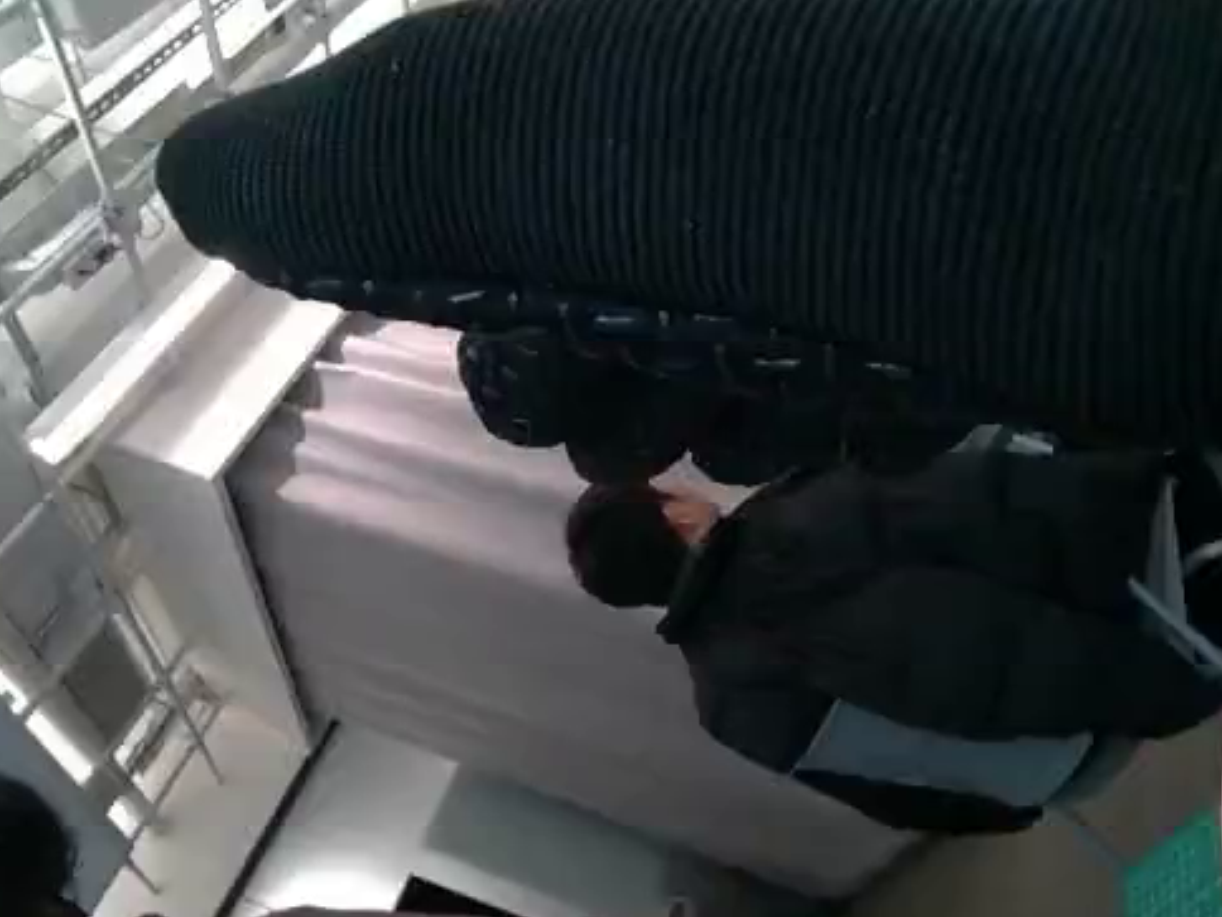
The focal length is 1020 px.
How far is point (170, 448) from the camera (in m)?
3.08
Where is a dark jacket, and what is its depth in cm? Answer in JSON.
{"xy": [950, 597], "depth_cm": 113.8}
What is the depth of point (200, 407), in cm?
315.0
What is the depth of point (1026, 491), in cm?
116.3
